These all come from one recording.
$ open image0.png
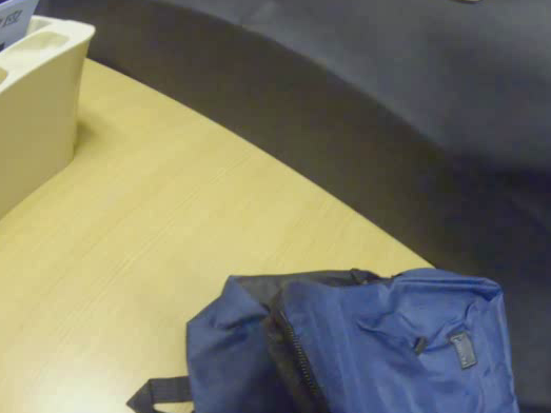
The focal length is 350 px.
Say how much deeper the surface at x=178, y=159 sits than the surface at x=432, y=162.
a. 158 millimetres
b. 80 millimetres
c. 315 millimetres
b
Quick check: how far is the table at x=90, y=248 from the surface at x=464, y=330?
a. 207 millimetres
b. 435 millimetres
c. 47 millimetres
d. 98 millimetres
b
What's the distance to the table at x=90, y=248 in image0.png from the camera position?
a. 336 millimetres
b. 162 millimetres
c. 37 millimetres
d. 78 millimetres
a
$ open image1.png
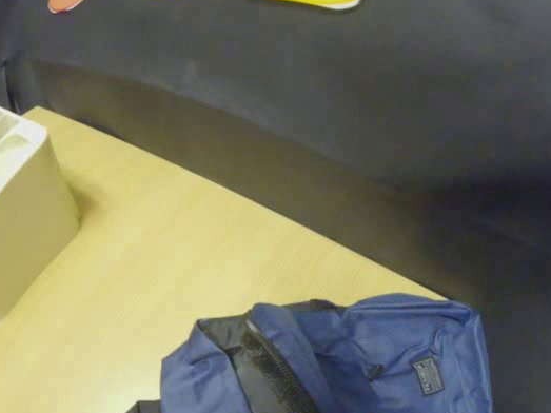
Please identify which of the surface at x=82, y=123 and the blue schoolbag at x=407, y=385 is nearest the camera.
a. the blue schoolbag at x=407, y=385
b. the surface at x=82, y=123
a
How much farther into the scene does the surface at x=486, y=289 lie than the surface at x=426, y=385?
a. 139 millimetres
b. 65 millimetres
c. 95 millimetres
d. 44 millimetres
b
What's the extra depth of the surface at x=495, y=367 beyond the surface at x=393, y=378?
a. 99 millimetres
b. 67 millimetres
a
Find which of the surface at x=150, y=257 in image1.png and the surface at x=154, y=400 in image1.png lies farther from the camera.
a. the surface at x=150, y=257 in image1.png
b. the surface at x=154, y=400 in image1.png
a
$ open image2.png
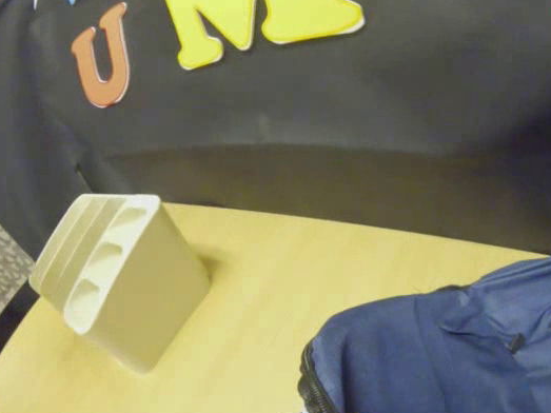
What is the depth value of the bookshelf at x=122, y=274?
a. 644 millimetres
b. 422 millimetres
b
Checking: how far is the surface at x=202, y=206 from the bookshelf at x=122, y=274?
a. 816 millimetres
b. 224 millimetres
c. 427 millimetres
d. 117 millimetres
c
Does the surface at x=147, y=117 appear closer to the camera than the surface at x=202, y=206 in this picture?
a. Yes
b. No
a
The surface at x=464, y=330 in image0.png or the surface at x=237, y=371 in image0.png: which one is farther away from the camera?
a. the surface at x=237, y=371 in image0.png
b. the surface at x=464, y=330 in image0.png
b
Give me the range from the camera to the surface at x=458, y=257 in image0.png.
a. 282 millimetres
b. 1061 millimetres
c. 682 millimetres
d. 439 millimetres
d
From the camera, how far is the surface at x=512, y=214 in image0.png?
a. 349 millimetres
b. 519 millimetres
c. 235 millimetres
a
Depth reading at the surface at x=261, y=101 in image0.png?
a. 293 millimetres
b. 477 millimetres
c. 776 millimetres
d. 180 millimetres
b
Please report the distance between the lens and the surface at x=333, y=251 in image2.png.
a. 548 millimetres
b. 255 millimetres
a
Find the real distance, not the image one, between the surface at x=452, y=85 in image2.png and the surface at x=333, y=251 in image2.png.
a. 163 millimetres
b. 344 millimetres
b
